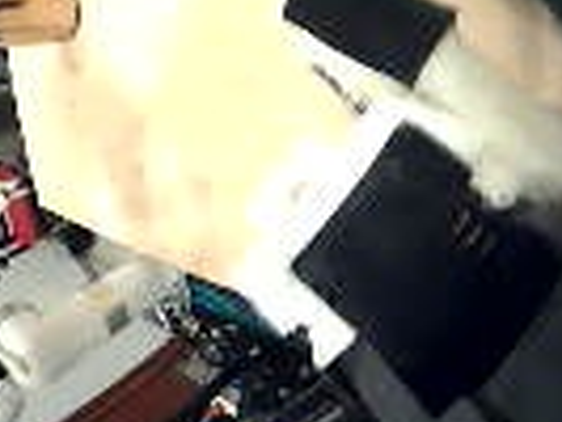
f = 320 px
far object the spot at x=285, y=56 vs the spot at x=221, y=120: The spot at x=221, y=120.
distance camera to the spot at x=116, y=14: 34 centimetres.
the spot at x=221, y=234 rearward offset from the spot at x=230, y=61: 11 centimetres.
